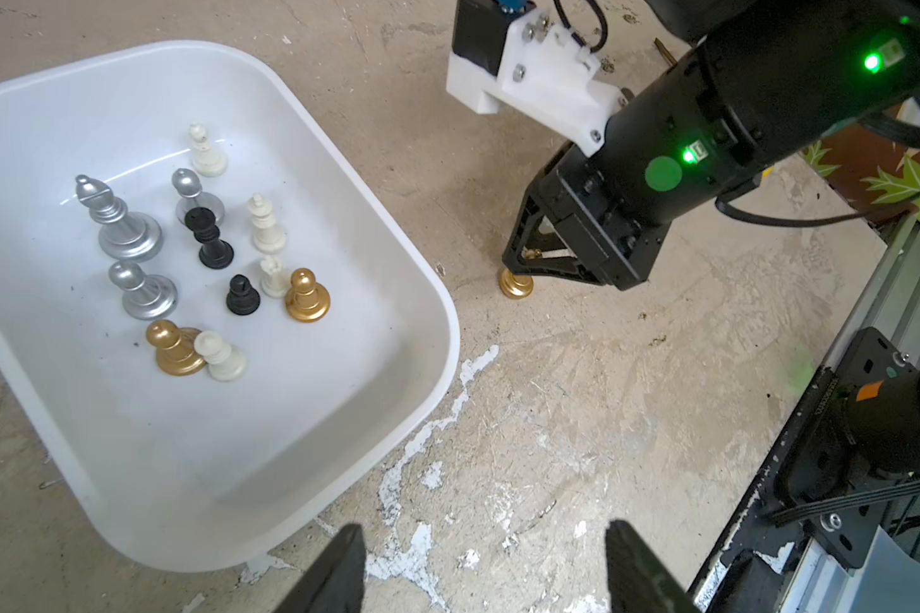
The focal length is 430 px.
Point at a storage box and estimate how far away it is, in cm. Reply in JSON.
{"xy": [256, 452], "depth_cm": 22.9}
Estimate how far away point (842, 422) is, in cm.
32.9
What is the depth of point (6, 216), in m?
0.219
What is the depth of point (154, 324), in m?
0.205
